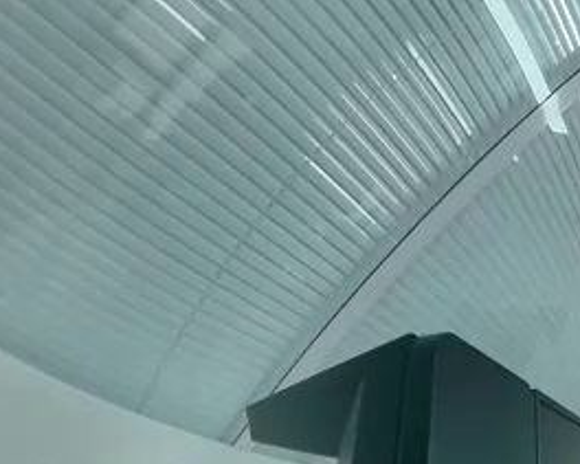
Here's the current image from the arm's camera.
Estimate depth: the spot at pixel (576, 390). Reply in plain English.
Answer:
The camera is 657 mm from the spot at pixel (576, 390).
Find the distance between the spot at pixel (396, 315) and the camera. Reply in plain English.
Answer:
It's roughly 531 mm from the lens.
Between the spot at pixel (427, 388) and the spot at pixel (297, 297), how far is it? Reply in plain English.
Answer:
That's roughly 438 mm.
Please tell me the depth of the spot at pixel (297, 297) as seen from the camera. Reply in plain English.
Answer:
513 mm, roughly.
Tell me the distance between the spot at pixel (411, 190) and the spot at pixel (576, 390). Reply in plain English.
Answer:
I get 858 mm.
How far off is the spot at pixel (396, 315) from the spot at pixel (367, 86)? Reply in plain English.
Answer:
roughly 348 mm
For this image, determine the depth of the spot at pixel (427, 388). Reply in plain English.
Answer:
About 79 mm.
